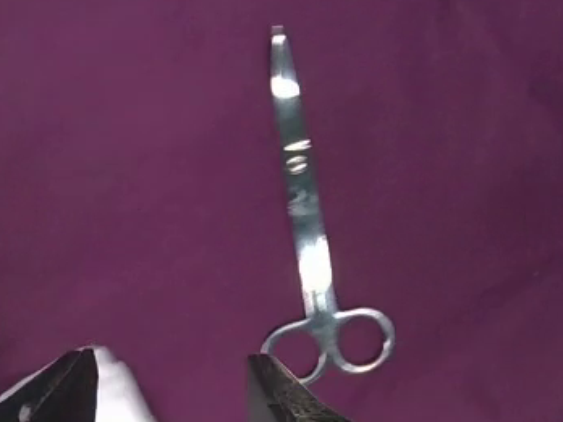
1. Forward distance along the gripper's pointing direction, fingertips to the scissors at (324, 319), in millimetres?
Estimated 69 millimetres.
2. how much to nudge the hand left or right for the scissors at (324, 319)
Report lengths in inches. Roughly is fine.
2 inches right, approximately.
